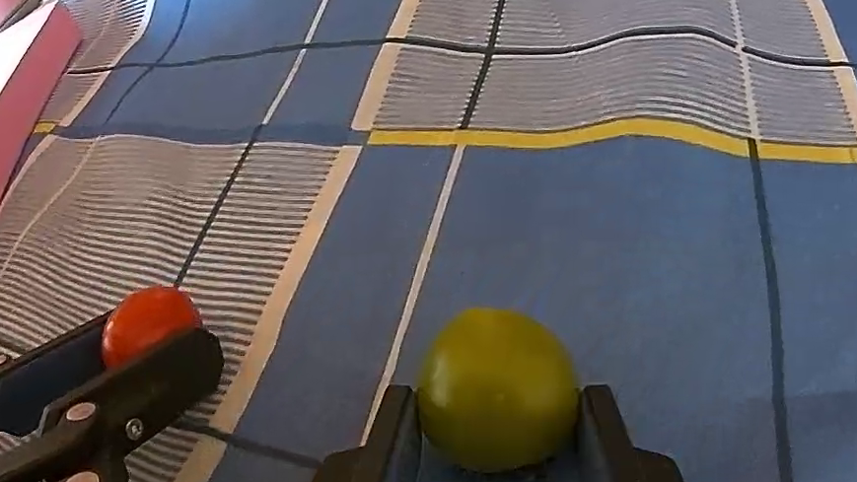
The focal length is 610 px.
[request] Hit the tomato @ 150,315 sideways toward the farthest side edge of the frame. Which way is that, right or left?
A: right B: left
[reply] A
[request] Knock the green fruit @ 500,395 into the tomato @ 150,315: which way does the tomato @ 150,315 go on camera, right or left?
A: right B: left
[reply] B
